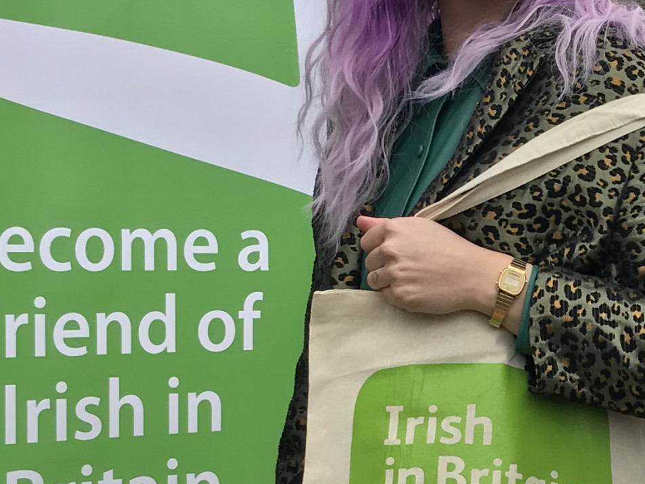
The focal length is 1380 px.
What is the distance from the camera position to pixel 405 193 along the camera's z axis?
1.91 m

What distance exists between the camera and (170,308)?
2.74 metres

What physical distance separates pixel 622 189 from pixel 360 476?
48 centimetres

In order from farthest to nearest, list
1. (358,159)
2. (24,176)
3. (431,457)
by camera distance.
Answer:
(24,176), (358,159), (431,457)

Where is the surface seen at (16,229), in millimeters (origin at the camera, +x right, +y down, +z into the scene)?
(-544, -19, 2617)

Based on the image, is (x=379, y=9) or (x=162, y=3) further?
(x=162, y=3)

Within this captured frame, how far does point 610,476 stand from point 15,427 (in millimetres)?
1313

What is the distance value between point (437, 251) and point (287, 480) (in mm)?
470

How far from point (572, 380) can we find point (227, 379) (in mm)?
1311

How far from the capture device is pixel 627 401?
1.63m

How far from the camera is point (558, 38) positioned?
1.79 metres

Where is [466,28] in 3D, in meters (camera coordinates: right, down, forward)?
(0.21, -0.31, 2.01)

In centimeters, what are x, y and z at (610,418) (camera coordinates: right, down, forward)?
(35, 21, 166)

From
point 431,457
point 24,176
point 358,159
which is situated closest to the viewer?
point 431,457

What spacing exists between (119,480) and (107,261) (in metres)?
0.42

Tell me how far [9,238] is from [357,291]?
106 cm

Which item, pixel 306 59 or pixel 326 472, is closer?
pixel 326 472

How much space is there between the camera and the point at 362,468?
1.67 metres

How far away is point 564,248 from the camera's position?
5.71 feet

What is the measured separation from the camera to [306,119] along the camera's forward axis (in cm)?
224

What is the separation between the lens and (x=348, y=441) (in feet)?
5.54

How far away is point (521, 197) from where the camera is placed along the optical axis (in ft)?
5.69

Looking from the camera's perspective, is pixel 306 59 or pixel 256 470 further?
pixel 256 470
